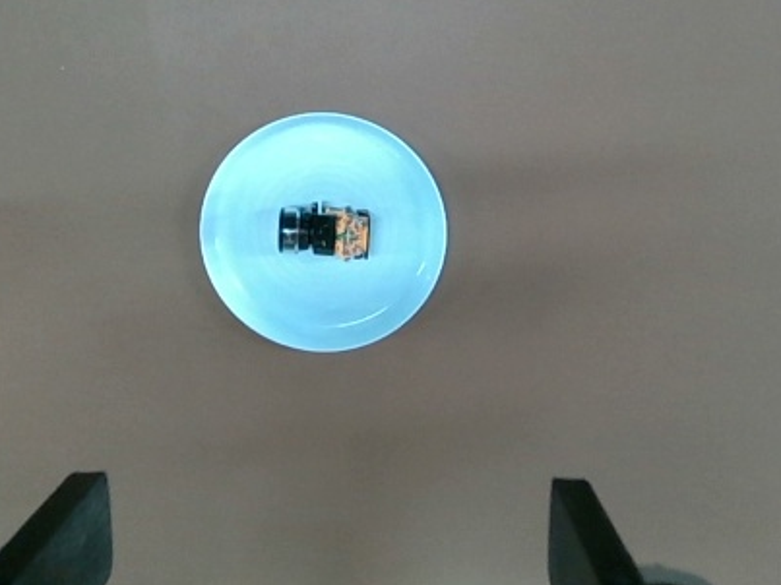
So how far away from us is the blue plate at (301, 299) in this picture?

0.59 m.

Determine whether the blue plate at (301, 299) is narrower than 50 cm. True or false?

true

